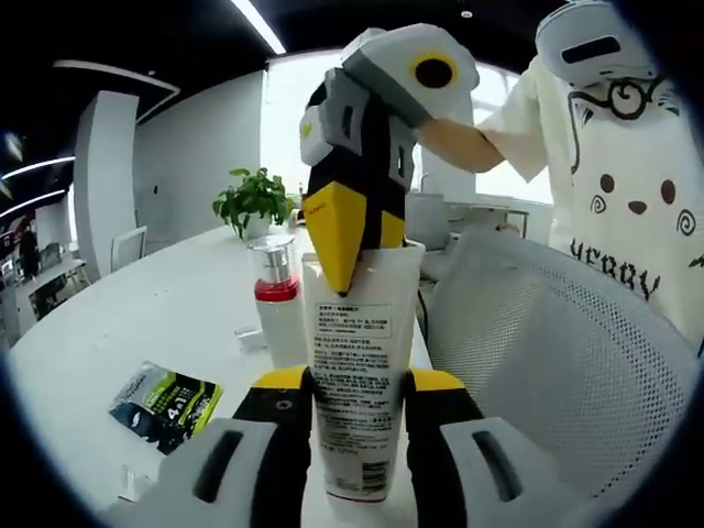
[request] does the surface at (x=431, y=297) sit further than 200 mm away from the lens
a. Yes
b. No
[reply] a. Yes
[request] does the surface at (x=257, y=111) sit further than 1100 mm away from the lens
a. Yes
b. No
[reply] a. Yes
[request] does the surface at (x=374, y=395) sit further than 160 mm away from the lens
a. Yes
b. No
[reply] b. No
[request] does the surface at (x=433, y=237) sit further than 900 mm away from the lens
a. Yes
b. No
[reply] a. Yes
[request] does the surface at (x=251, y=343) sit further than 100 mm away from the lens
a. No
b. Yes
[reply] b. Yes
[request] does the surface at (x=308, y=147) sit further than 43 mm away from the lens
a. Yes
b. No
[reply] a. Yes
